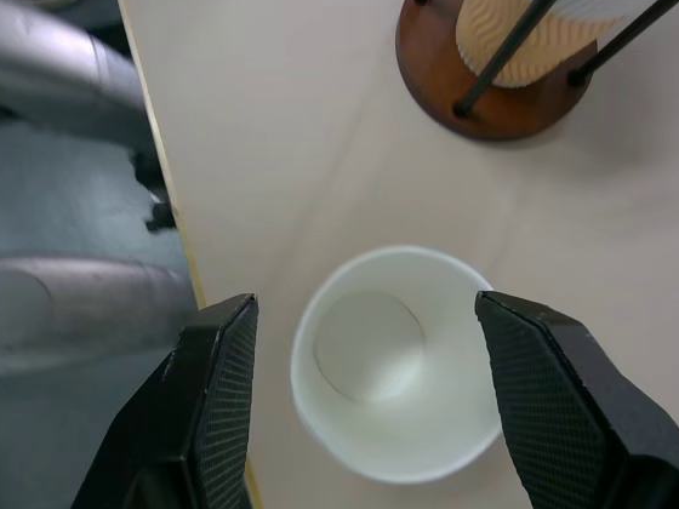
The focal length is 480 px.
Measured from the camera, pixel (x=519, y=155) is 27 cm away.
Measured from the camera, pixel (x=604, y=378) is 7 cm away.
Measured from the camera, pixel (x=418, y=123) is 26 cm away.
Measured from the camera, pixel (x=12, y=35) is 37 cm away.
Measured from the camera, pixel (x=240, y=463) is 8 cm away.
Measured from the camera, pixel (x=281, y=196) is 25 cm away.
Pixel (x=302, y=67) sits 26 cm from the camera.
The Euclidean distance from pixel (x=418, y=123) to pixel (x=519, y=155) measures 6 cm.
